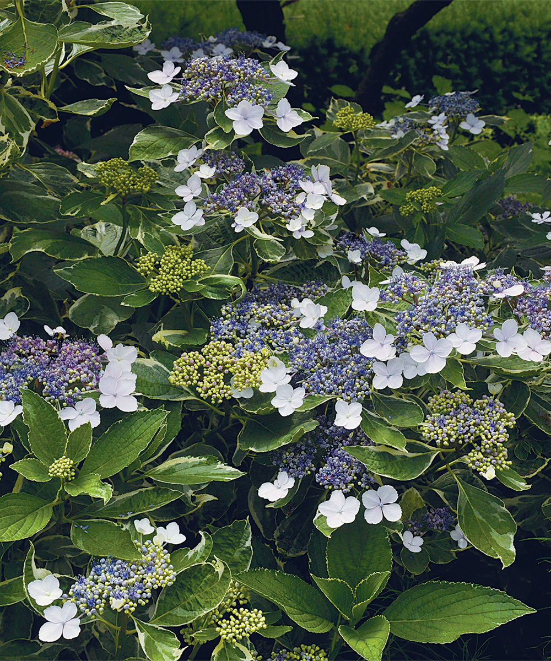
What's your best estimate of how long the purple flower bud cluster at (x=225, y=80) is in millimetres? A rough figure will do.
roughly 89 mm

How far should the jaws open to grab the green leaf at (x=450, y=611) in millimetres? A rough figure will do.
roughly 52 mm

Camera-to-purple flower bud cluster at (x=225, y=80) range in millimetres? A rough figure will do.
roughly 1056 mm

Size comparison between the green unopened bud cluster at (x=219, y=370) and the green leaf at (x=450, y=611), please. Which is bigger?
the green leaf

